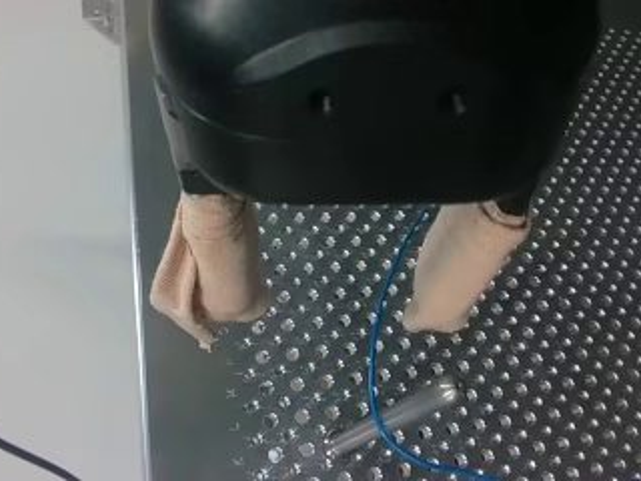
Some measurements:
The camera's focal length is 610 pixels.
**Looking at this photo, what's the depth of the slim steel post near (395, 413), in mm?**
281 mm

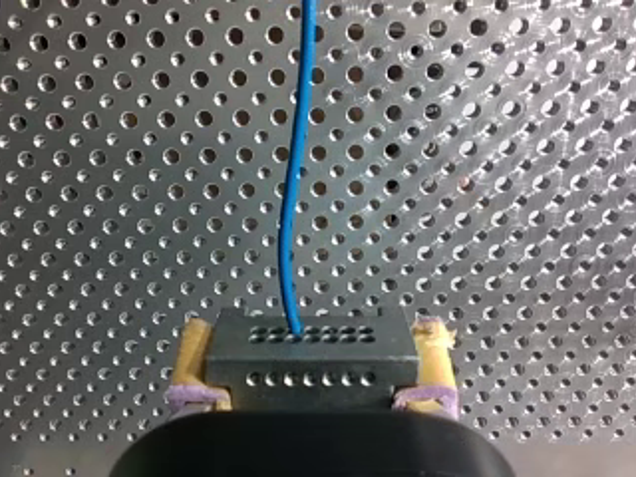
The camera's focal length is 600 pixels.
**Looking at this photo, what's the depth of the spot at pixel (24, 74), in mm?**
308 mm

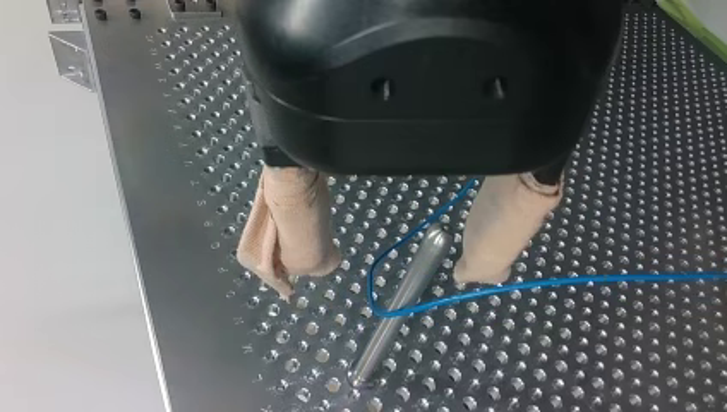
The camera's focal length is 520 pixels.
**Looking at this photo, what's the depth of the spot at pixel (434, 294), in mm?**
388 mm

